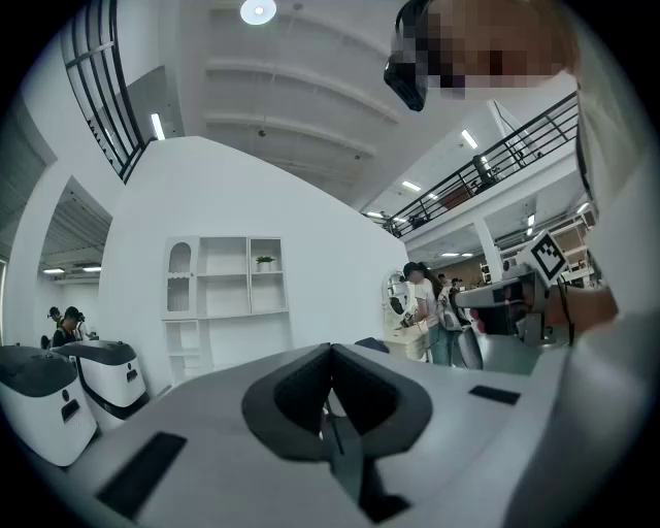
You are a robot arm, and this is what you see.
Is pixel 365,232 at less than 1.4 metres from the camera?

nope

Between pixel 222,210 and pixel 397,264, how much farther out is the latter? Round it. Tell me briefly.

Around 0.8 metres deeper.

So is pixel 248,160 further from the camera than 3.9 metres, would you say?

nope

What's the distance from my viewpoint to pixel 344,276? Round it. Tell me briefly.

It's 1.8 metres away.

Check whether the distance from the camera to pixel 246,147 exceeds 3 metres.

yep

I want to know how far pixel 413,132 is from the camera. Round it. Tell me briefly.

3.7 metres, roughly.

